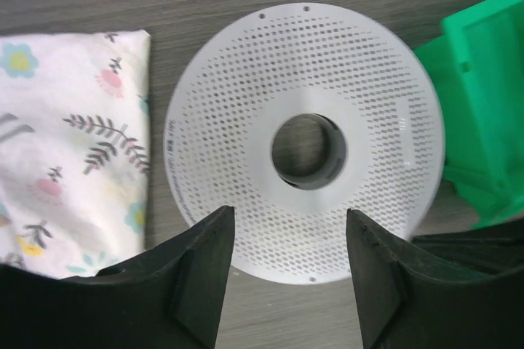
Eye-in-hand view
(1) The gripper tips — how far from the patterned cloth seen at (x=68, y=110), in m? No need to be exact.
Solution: 0.21 meters.
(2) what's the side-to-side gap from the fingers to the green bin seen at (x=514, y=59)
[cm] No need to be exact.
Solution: Right: 21 centimeters.
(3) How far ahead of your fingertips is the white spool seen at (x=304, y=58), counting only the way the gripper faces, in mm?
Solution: 113 millimeters.
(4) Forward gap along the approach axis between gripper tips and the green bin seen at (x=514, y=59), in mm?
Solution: 185 millimeters.
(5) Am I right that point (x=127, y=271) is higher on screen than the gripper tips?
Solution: No.
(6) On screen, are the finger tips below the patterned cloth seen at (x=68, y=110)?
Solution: Yes.
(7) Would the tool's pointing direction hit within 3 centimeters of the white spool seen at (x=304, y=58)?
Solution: Yes.
